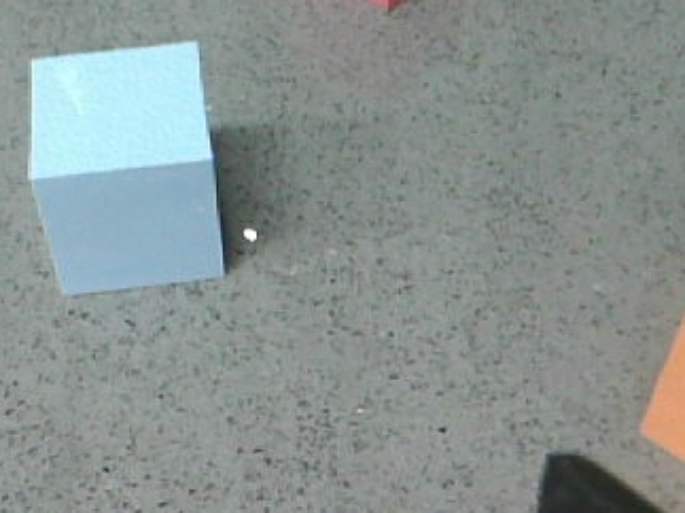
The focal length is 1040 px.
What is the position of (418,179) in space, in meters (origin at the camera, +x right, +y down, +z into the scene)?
(0.029, -0.030, 0.411)

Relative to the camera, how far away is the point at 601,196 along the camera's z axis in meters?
0.406

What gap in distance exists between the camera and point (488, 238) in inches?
15.41

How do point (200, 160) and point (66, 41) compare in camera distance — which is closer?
point (200, 160)

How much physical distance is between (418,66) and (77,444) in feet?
0.723

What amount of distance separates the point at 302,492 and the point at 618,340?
11.9cm

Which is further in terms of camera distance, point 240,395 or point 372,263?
point 372,263

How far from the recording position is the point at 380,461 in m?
0.331

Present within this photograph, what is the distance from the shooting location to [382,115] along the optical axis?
1.422ft

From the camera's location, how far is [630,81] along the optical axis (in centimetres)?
44.7

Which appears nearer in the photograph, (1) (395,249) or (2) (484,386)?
(2) (484,386)

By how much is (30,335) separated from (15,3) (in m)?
0.197

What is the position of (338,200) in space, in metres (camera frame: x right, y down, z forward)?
(-0.002, -0.022, 0.403)

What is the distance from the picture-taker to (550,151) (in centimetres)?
42.1

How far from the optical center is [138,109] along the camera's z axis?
0.347 metres

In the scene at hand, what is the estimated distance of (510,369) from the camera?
0.355 meters

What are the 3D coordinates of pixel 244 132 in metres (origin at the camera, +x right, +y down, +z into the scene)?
(-0.040, -0.051, 0.427)

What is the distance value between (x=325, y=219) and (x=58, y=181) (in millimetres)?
110

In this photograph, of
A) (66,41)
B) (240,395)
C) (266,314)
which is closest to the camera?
(240,395)

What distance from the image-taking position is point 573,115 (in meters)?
0.434

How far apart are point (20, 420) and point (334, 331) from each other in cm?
11.1

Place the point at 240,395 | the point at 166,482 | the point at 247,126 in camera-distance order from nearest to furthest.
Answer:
the point at 166,482, the point at 240,395, the point at 247,126

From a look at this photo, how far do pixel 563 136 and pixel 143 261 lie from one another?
0.175 meters
